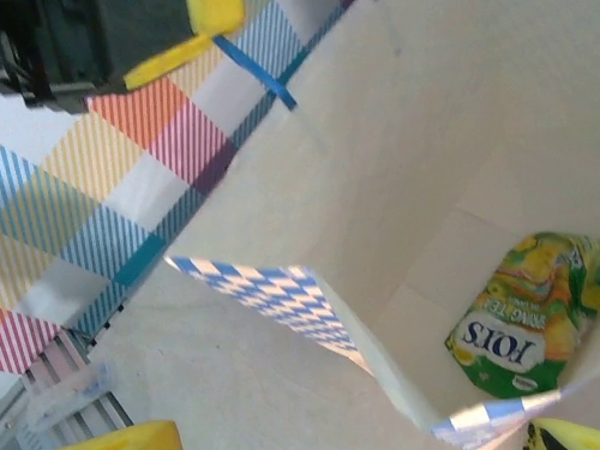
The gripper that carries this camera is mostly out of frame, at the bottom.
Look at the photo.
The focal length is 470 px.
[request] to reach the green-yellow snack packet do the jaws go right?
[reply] Yep
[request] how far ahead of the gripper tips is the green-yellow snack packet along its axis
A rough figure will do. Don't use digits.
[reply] Nine inches
